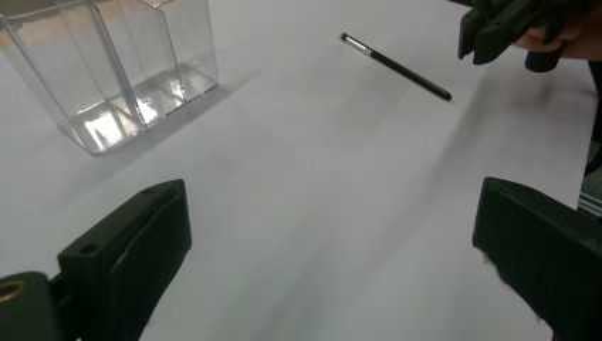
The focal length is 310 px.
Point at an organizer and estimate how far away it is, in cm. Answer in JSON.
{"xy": [118, 53], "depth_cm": 19.9}
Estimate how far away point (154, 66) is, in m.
0.225
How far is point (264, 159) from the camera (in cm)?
23.6
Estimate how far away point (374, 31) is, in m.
0.387
